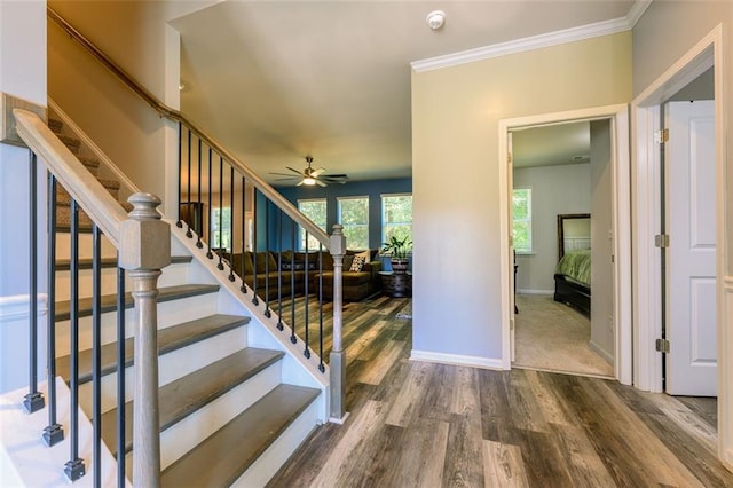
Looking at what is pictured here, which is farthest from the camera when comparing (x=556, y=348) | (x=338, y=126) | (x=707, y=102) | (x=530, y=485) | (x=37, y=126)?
(x=338, y=126)

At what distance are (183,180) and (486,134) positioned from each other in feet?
24.5

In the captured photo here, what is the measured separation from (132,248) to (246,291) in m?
1.44

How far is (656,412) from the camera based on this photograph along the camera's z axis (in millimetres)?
1798

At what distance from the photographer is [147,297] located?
2.23ft

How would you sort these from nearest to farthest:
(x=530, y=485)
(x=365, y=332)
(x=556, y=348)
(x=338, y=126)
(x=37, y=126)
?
(x=37, y=126)
(x=530, y=485)
(x=556, y=348)
(x=365, y=332)
(x=338, y=126)

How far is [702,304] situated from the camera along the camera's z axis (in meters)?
1.96

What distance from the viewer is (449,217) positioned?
8.65 feet

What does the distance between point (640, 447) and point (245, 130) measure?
4860 millimetres

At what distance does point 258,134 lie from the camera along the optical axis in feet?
14.7

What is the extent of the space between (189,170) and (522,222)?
5.95 meters

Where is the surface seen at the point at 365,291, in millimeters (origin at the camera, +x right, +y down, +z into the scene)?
(-10, 855, 5551)

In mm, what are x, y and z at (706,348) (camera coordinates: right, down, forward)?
(2156, 665, 1958)

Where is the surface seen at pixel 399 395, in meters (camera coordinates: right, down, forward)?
(0.22, 1.01, 2.04)

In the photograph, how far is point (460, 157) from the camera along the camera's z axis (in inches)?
102

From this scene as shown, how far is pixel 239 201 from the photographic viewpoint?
27.7ft

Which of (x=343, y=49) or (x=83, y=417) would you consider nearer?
(x=83, y=417)

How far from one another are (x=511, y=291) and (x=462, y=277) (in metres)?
0.43

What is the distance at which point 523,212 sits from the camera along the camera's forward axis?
6.21 meters

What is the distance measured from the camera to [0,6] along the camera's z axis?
910mm

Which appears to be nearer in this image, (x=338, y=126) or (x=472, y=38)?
(x=472, y=38)

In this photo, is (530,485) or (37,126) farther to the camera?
(530,485)

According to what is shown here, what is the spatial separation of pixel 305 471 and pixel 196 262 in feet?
4.51
